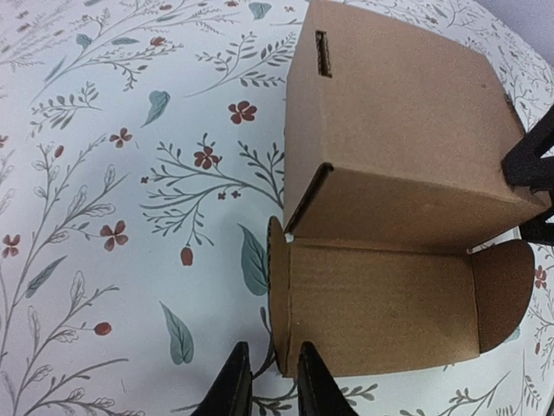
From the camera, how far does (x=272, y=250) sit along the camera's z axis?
12.3 centimetres

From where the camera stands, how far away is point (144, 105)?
0.152m

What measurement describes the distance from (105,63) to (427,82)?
0.194 m

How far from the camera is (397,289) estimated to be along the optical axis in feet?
0.412

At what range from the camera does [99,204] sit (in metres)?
0.125

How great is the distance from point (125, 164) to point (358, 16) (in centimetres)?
13.5

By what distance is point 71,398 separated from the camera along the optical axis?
86mm

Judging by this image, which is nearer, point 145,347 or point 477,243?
point 145,347

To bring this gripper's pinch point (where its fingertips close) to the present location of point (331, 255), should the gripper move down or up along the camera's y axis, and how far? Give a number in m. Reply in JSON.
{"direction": "up", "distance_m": 0.030}

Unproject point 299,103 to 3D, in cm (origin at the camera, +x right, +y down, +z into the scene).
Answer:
(1.0, -4.2, 12.1)

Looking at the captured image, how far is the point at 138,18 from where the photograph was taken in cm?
18.9

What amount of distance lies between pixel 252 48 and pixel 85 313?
0.614 feet

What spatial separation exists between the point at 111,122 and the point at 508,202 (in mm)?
195

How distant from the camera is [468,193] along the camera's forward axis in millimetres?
86

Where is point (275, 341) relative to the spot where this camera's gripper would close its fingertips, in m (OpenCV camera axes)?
(0.000, 0.003, 0.018)

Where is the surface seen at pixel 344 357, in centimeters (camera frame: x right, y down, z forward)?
(2.9, 6.5, 11.1)

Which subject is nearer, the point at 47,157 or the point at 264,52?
the point at 47,157

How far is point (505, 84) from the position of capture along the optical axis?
0.239m

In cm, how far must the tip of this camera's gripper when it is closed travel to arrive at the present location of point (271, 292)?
2.9

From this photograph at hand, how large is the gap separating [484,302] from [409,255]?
0.175ft

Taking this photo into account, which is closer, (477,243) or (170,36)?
(477,243)

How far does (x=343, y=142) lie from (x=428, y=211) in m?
0.045

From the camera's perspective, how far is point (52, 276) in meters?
0.106

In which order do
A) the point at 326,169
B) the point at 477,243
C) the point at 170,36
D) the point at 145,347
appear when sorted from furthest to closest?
1. the point at 170,36
2. the point at 477,243
3. the point at 145,347
4. the point at 326,169

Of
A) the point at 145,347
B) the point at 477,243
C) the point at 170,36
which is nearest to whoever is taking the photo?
the point at 145,347

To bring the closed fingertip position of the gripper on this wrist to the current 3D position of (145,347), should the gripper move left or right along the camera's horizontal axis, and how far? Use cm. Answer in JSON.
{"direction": "left", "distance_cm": 5.3}

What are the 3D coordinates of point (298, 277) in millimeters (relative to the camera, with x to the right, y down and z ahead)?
(10, 32, 123)
